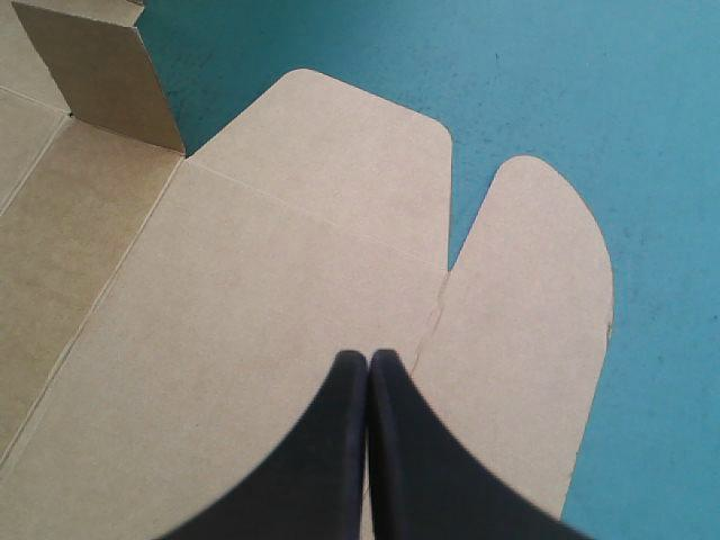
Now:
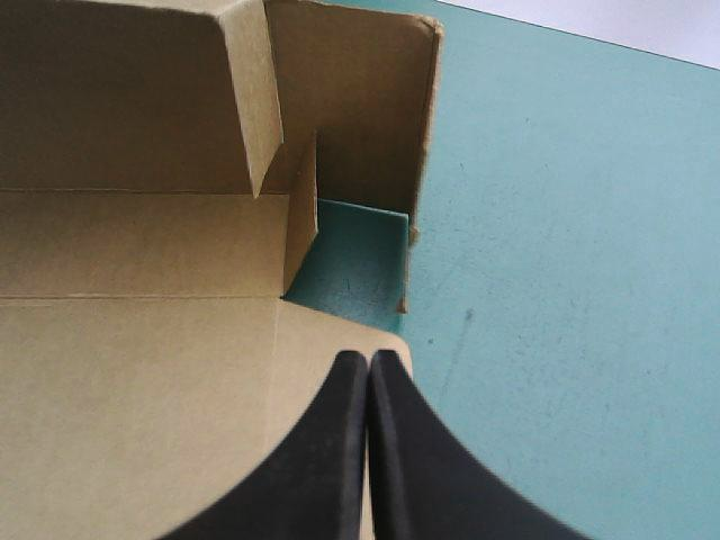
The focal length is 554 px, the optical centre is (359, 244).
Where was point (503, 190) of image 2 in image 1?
[548, 88]
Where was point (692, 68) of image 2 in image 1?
out of view
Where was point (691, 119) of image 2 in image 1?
out of view
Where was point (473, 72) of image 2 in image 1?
out of view
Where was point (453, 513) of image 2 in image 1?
on the gripper
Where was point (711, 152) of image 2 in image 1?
out of view
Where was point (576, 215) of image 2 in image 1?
[640, 119]
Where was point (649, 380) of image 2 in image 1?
[716, 328]
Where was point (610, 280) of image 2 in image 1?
[676, 203]
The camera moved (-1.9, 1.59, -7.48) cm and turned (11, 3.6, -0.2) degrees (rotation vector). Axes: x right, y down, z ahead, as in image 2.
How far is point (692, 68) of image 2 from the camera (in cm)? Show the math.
Same point in image 1: out of view, so can't triangulate
Estimated depth ≈ 57.7 cm
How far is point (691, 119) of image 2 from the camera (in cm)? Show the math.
Same point in image 1: out of view, so can't triangulate
Estimated depth ≈ 53.9 cm
